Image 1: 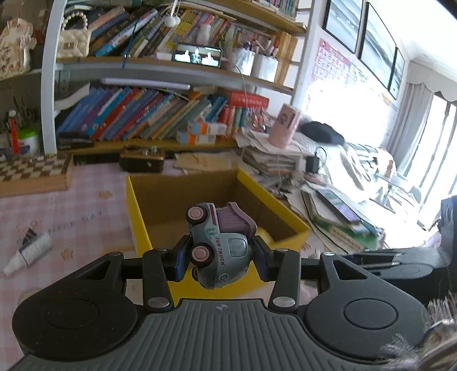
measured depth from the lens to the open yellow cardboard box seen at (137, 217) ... 26.8 cm.
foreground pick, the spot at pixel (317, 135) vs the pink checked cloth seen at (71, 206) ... The pink checked cloth seen at (71, 206).
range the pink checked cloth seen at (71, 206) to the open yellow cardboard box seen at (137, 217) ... 26.8 cm.
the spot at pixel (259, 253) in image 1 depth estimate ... 11.4 cm.
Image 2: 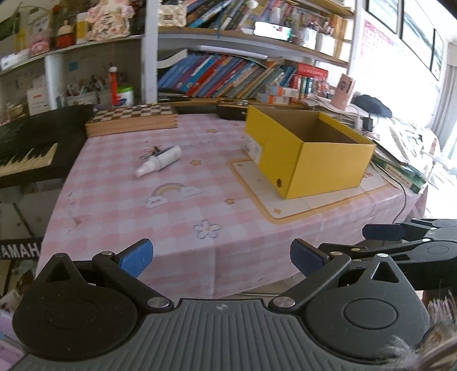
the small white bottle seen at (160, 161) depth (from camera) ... 41.1 cm.
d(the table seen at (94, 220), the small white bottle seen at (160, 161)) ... 17.5 cm.
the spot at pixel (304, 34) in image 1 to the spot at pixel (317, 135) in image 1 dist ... 72.0 cm.
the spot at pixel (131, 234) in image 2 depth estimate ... 28.8 cm.
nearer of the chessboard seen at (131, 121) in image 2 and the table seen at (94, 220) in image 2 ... The table.
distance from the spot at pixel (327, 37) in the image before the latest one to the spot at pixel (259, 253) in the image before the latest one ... 164.7 cm.
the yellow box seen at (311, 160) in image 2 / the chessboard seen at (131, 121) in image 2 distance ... 49.6 cm.
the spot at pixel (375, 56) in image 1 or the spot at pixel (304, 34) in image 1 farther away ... The spot at pixel (375, 56) in image 1.
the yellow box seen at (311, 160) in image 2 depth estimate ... 34.2 cm.
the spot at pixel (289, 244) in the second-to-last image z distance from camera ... 29.0 cm.
